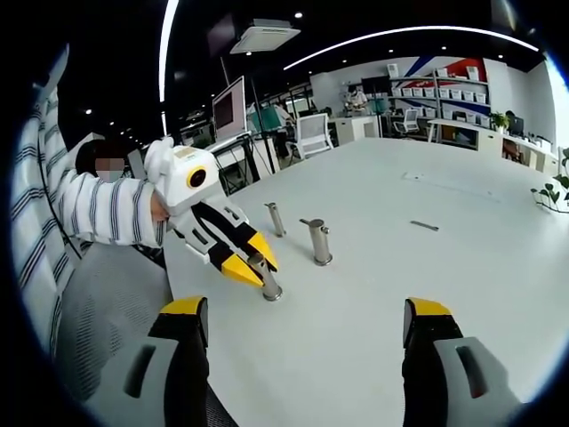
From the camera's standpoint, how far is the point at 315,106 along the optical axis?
537.1 cm

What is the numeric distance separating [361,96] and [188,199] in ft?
14.948

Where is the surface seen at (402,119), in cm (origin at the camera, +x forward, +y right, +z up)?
(384.0, 271.0, 252.8)

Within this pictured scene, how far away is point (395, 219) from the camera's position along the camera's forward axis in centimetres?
30.3

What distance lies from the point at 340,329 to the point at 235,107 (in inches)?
31.40

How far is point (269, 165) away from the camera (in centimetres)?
219.3

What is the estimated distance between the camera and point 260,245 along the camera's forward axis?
0.214 m

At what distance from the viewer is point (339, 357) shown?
140mm

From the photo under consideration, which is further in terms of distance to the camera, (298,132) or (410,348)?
(298,132)

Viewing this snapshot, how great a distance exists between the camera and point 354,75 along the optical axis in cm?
428.6

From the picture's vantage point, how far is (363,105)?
3567 millimetres

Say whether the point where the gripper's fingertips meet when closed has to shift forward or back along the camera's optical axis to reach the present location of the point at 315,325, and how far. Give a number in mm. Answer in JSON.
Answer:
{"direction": "forward", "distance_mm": 53}

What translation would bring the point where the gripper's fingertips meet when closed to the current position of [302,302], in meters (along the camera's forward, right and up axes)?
(0.084, 0.003, -0.038)

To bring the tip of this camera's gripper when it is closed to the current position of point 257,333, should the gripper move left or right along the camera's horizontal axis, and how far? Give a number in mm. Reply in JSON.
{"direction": "left", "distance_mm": 49}

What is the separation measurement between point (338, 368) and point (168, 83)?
15.418ft

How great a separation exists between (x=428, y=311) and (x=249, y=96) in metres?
2.075

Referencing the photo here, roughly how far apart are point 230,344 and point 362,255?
0.208 m

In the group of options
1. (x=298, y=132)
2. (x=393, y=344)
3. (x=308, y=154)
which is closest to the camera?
(x=393, y=344)

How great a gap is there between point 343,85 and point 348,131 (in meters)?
2.989

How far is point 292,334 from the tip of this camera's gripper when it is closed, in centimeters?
7.9

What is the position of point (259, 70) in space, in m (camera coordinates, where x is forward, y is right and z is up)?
(1.491, -0.393, 1.523)

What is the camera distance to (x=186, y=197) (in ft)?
0.588

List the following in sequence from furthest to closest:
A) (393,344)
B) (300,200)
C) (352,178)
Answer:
1. (352,178)
2. (300,200)
3. (393,344)

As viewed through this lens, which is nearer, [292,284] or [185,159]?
[185,159]

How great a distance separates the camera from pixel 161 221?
230 millimetres

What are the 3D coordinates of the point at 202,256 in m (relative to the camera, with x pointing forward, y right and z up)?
(0.180, -0.100, -0.041)
